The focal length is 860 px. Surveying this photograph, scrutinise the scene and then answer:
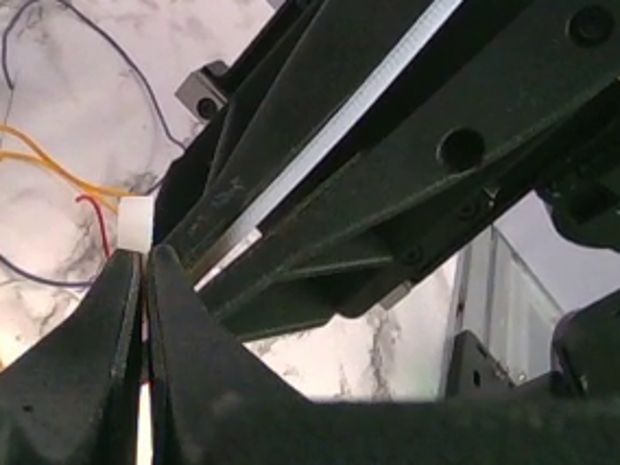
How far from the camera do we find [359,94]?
6.76 inches

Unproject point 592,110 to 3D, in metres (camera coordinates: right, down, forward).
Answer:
(0.062, -0.028, 0.203)

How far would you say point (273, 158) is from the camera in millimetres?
170

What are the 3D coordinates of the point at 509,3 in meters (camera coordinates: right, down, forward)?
(0.039, -0.045, 0.174)

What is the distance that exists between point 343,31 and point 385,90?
15mm

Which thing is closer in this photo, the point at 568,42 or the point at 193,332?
the point at 193,332

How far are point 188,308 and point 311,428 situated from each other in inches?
3.12

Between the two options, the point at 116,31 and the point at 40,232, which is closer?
the point at 40,232

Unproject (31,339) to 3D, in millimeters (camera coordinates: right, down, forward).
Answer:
(-102, 40, 308)

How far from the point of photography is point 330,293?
8.64 inches

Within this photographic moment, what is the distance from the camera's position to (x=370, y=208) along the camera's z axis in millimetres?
170

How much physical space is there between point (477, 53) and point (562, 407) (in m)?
0.14

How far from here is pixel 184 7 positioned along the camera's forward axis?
0.55 metres

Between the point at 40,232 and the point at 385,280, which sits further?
the point at 40,232

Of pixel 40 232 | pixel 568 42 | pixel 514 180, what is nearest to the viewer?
pixel 568 42

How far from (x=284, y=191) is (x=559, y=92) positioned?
2.16 inches

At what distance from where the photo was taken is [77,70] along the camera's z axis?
0.42m

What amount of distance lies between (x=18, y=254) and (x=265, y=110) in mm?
186

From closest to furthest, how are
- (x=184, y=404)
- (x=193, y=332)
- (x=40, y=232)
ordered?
(x=184, y=404), (x=193, y=332), (x=40, y=232)

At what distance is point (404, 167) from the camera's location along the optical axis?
0.17 m

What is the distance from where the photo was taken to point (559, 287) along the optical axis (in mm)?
841

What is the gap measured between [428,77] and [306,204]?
0.118ft

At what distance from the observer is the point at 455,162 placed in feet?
0.57
